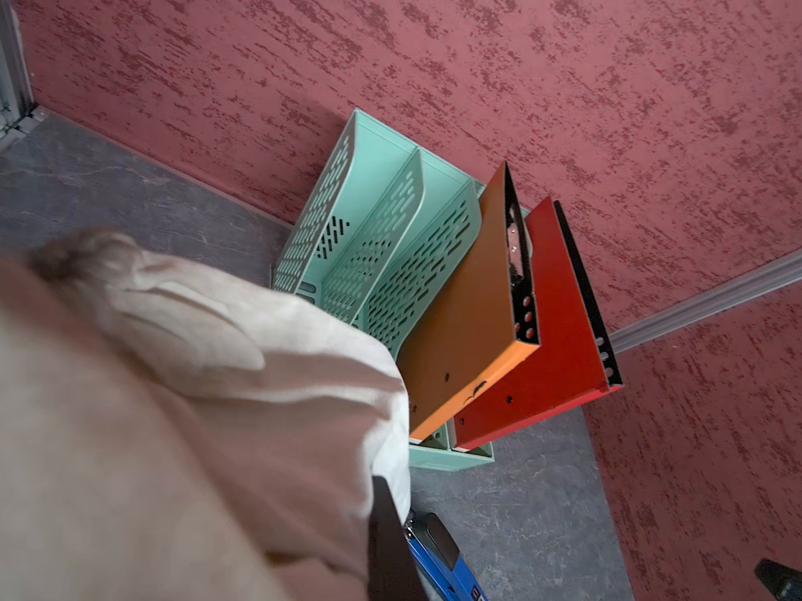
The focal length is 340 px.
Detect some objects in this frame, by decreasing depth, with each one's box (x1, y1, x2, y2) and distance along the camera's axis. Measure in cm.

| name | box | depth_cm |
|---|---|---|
| mint green file holder | [408, 424, 495, 471] | 43.0 |
| mint green file holder | [271, 110, 484, 358] | 40.3 |
| orange binder | [454, 198, 623, 450] | 30.9 |
| orange binder | [397, 164, 540, 440] | 29.7 |

